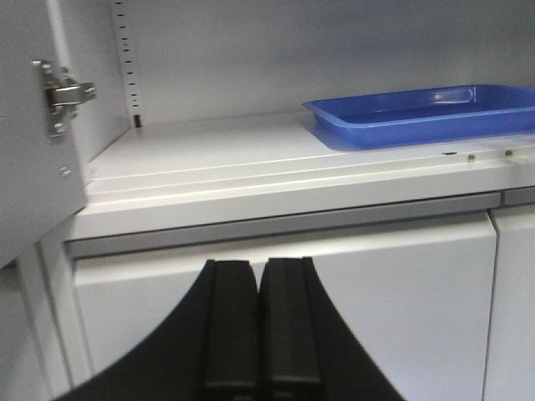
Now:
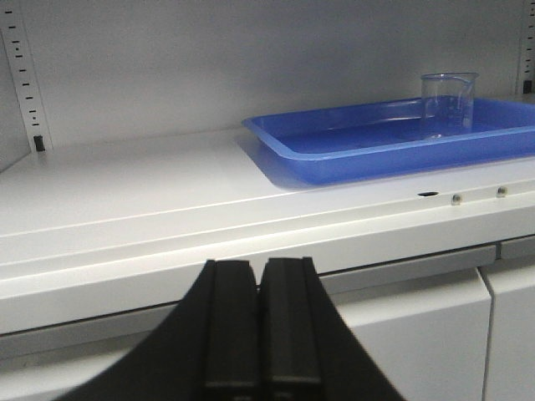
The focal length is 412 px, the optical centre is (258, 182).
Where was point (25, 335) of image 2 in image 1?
[163, 232]
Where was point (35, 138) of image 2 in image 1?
[134, 116]
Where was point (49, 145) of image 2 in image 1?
[145, 123]
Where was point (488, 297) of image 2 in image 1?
[494, 234]
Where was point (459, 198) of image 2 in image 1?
[473, 157]
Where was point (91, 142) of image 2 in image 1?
[177, 121]
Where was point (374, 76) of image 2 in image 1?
[422, 66]
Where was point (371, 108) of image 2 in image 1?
[415, 93]
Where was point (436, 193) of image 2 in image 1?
[456, 152]
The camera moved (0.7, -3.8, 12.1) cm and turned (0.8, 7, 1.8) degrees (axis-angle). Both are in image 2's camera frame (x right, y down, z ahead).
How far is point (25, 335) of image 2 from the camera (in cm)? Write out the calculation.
Match in image 1: (163, 232)
Lens distortion: small
Corrected for the turn = (163, 232) rotated by (-0.8, -7, -1.8) degrees = (110, 244)
Shift in y = 244 - 335 = -91 px
Pixels from centre = 244 - 182 = 62 px
Depth = (focal length * move down - pixels from centre * move ahead) / shift = (412 * (-3.8) - 62 * 12.1) / (-91) = (-1565.6 - 750.2) / (-91) = -2315.8 / (-91) = 25.4 cm
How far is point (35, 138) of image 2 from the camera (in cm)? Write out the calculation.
Match in image 1: (134, 116)
Lens distortion: small
Corrected for the turn = (134, 116) rotated by (-0.8, -7, -1.8) degrees = (75, 124)
Shift in x = 75 - 35 = 40 px
Pixels from centre = 75 - 258 = -183 px
Depth = (focal length * move right - pixels from centre * move ahead) / shift = (412 * 0.7 - (-183) * 12.1) / 40 = (288.4 - (-2214.3)) / 40 = 2502.7 / 40 = 62.6 cm
